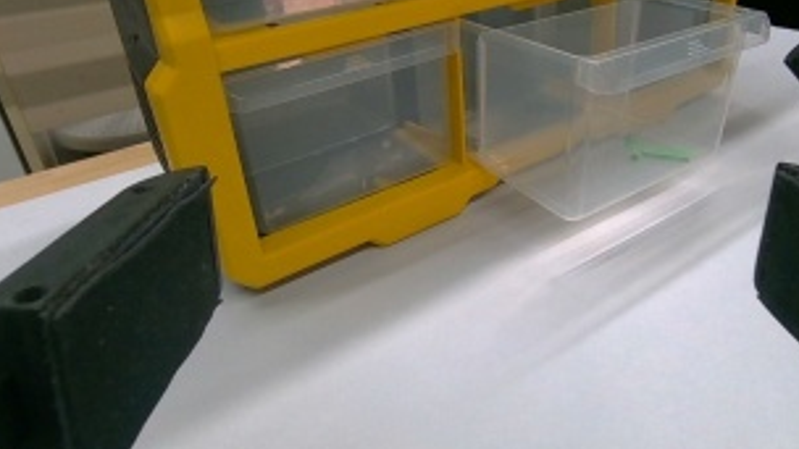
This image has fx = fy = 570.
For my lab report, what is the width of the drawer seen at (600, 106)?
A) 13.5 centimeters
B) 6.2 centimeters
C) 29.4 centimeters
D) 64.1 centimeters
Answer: A
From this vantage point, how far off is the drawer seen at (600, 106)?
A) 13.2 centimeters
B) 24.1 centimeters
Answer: B
